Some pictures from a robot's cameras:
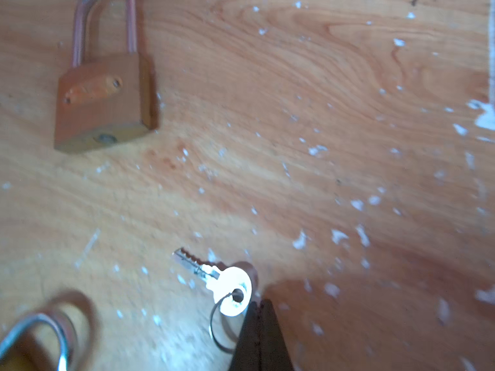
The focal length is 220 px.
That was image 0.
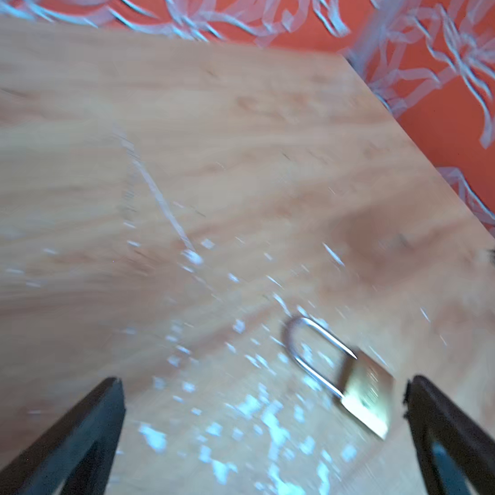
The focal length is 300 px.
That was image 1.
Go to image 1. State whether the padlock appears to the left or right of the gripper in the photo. Right.
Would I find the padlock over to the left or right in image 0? Left.
